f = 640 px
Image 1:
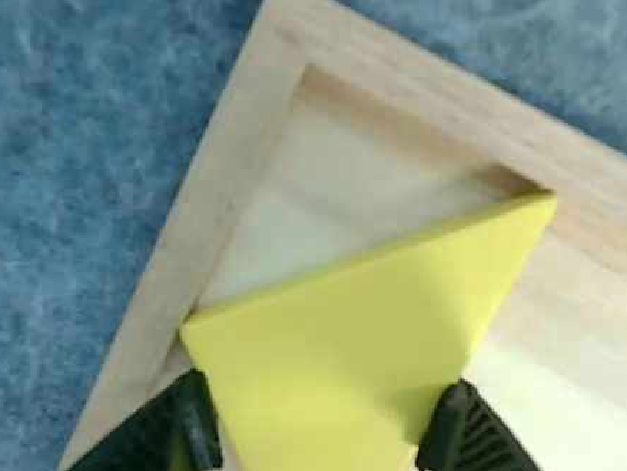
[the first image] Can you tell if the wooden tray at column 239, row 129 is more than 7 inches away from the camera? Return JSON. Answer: {"estimate": false}
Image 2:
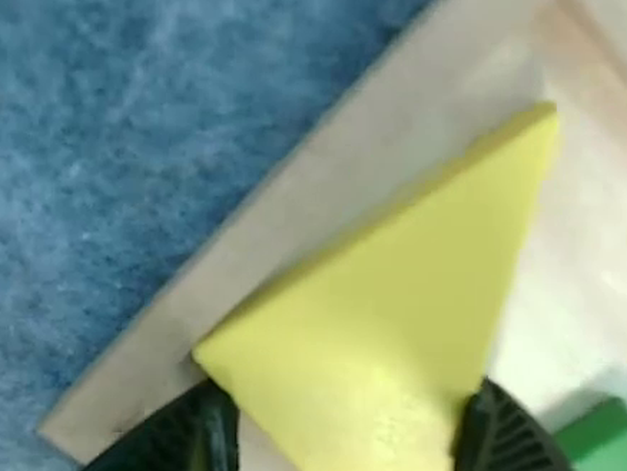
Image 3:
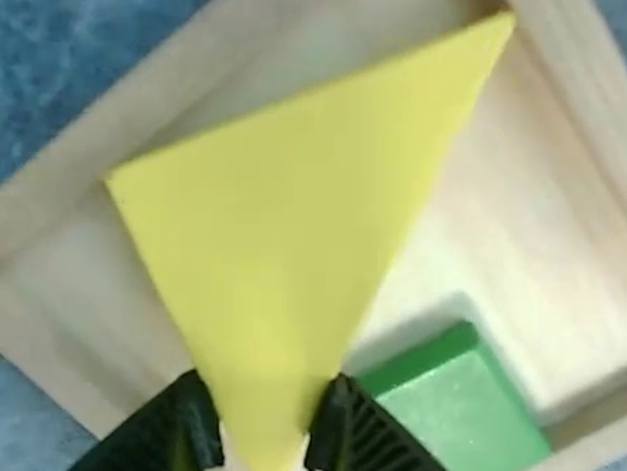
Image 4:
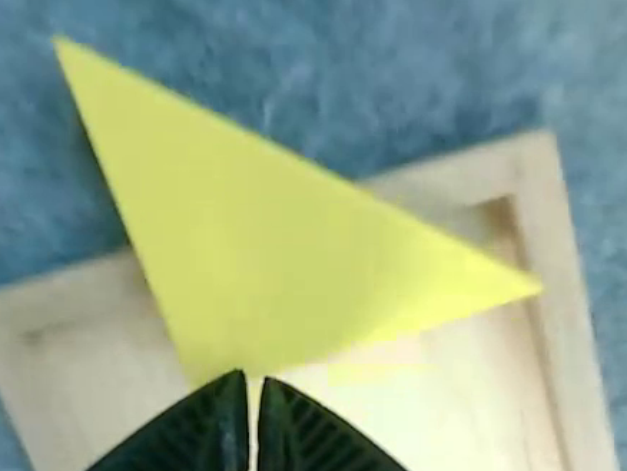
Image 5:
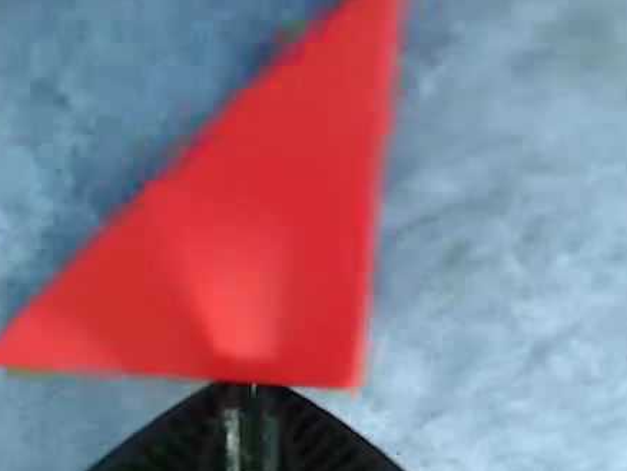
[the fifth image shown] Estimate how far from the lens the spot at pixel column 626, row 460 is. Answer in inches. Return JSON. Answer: {"estimate_in": 4.9}
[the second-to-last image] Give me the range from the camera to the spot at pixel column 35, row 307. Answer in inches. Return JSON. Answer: {"estimate_in": 5.1}
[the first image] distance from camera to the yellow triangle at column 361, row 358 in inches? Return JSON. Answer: {"estimate_in": 4.3}
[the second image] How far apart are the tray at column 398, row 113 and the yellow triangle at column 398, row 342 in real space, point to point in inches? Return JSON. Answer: {"estimate_in": 1.5}
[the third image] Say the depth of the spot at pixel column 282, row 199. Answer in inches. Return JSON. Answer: {"estimate_in": 4.4}
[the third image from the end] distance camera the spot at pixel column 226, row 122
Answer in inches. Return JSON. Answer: {"estimate_in": 4.2}
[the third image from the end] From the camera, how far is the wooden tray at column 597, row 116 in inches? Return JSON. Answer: {"estimate_in": 4.5}
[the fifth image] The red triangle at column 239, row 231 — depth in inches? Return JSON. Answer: {"estimate_in": 4.0}
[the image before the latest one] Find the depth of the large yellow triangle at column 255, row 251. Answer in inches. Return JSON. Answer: {"estimate_in": 5.0}
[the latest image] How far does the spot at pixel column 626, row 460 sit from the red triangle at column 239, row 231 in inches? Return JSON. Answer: {"estimate_in": 3.5}
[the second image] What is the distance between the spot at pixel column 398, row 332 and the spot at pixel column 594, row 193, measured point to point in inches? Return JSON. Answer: {"estimate_in": 1.5}
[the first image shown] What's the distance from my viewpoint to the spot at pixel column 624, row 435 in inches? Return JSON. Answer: {"estimate_in": 4.9}
